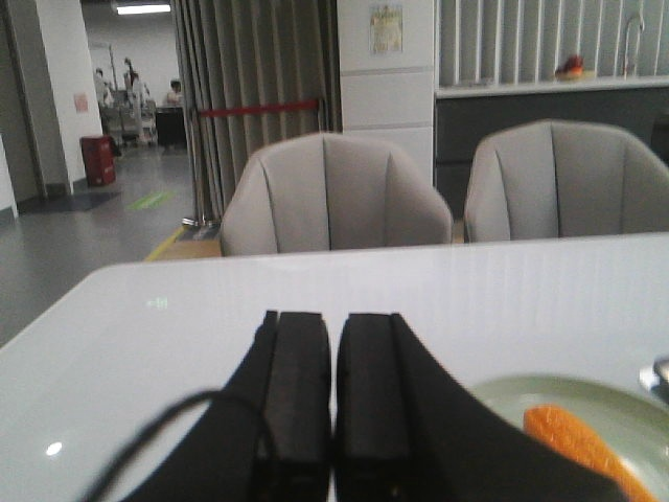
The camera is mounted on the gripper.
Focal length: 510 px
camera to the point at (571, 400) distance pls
430 millimetres

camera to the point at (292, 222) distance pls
1110 millimetres

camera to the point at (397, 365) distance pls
94 millimetres

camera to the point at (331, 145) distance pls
1156 millimetres

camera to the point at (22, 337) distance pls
594 millimetres

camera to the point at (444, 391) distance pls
82 millimetres

